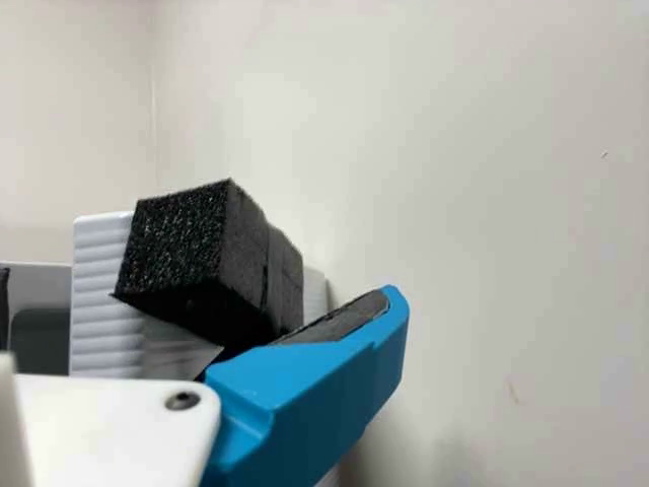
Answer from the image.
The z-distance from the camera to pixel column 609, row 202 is 222 mm.
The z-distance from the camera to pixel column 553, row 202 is 243 mm.
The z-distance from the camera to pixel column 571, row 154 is 236 mm.
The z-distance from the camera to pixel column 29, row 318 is 330 mm.
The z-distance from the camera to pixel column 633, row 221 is 214 mm.
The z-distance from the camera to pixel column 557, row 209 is 242 mm.
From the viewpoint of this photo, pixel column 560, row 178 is 240 mm away.
